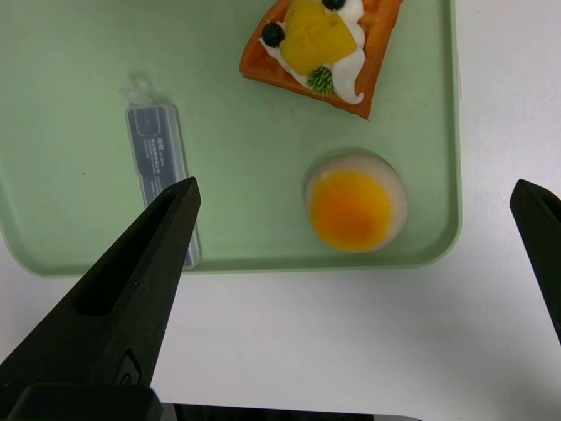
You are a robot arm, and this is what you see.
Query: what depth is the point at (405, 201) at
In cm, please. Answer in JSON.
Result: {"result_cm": 26.6}
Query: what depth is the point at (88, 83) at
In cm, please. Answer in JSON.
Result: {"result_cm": 32.1}
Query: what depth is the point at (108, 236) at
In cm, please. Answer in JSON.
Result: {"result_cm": 35.9}
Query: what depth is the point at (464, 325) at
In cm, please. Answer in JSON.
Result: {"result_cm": 29.3}
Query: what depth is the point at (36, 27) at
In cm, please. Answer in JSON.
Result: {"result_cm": 32.0}
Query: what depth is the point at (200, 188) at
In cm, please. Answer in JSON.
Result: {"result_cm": 31.9}
